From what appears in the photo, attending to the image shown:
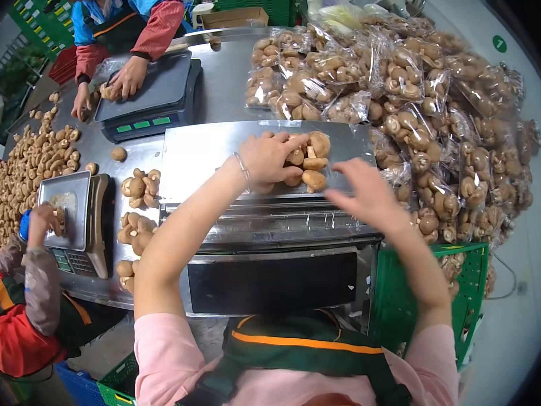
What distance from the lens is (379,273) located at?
54.9cm

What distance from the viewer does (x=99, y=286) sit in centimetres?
50.1

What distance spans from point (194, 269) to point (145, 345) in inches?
10.63

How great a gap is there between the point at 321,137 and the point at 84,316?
0.970 m

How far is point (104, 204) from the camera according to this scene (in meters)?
0.526

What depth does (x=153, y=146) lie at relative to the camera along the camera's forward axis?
602 millimetres

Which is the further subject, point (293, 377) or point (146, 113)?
point (146, 113)

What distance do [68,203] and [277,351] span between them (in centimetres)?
74.4

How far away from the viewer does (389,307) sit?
46.6cm

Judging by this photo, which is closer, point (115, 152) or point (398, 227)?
point (398, 227)

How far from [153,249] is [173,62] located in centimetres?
65.9

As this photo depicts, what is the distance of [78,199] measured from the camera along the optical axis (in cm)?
44.8

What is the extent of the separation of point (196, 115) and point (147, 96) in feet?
0.633

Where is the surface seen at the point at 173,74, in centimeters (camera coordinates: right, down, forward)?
(-30.3, -42.4, 52.5)

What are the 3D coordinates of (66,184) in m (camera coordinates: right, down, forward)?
(-0.709, -0.074, 0.460)

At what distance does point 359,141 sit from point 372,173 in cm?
20.6

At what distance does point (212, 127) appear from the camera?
434 mm

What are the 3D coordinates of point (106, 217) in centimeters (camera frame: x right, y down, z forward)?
(-53.8, 4.3, 52.6)

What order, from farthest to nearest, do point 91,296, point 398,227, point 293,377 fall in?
point 91,296, point 398,227, point 293,377

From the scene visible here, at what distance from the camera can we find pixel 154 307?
0.199 metres

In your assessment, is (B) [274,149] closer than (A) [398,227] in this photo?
No

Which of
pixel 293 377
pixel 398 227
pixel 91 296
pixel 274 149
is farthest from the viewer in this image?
pixel 91 296

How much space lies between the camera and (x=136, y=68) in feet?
1.426
